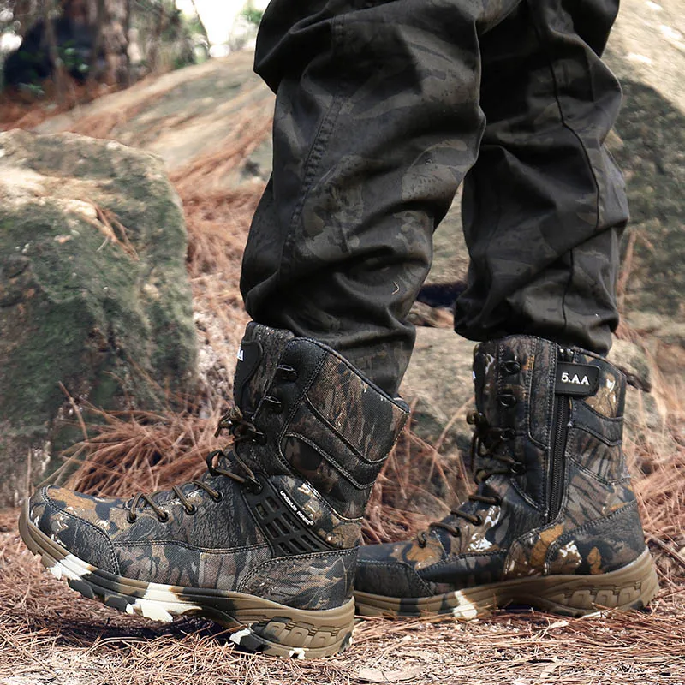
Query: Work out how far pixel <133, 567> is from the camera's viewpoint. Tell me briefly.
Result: Estimated at 104.1 centimeters.
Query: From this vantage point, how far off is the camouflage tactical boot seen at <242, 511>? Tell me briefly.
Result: 106.3 centimeters.
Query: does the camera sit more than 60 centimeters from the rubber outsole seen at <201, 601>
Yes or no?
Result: yes
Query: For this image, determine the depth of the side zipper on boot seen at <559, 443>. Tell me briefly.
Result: I'd say 119.0 centimeters.
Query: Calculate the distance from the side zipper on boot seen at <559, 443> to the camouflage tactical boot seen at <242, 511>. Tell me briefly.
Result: My estimate is 33.5 centimeters.
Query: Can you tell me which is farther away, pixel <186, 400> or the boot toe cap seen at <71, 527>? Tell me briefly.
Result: Pixel <186, 400> sits farther back.
